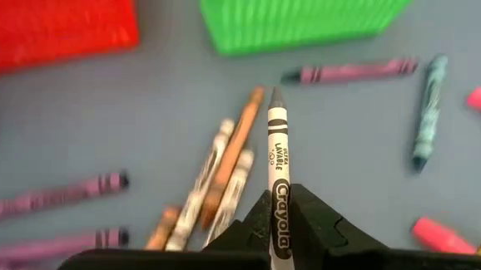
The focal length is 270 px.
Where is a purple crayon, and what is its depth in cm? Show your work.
Location: (333, 74)
Opposite edges: (282, 78), (417, 66)
Size in the image = √((417 - 282)² + (78 - 66)²) = 136 px
Physical size ≈ 9.2 cm
Depth = focal length · physical size / size in the image = 270 · 9.2 / 136 = 18.3 cm
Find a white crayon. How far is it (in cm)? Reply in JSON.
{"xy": [177, 241], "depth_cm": 12.9}
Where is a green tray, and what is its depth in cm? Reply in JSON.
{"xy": [253, 25], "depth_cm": 16.3}
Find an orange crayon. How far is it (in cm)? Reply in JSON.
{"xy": [218, 186], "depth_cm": 14.2}
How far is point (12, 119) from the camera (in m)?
0.167
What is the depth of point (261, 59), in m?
0.189
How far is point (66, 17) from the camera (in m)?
0.153
